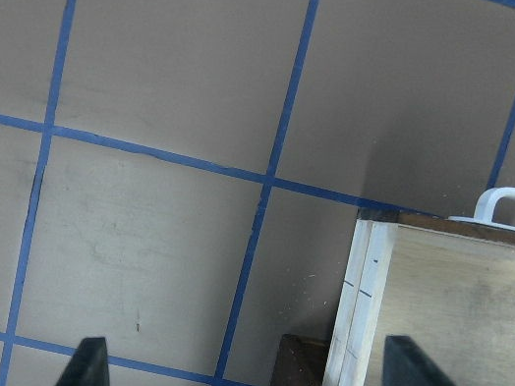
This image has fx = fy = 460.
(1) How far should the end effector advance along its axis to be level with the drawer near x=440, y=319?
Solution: 22.5 centimeters
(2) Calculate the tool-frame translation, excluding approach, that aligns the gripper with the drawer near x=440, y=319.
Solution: Right 17.9 centimeters; down 8.6 centimeters
